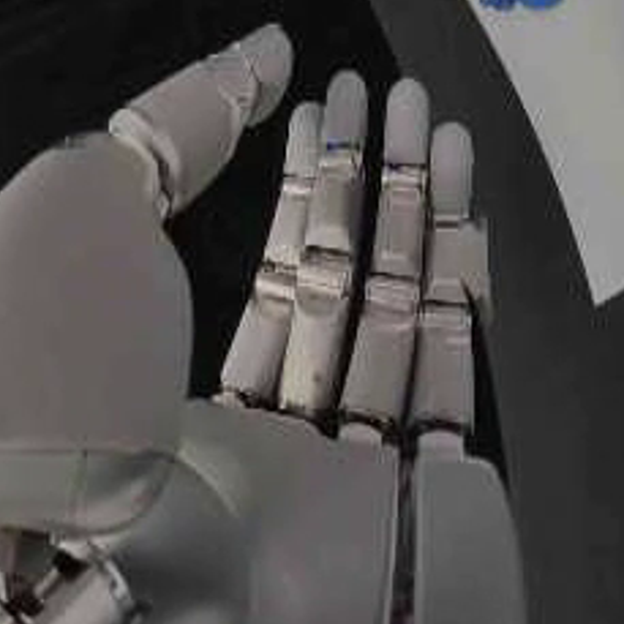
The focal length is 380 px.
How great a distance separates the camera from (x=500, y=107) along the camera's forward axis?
0.250 m

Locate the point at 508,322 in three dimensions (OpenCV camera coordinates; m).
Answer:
(0.176, 0.016, 0.320)

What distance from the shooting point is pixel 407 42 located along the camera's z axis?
39.2 cm

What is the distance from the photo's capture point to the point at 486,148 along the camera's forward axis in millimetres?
291

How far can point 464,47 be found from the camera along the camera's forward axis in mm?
272

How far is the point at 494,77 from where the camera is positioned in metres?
0.243

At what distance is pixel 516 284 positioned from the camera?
0.293 metres

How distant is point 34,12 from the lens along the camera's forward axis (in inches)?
30.20

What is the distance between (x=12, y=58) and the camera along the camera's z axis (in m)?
0.749

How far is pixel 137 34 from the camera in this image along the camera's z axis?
0.706m
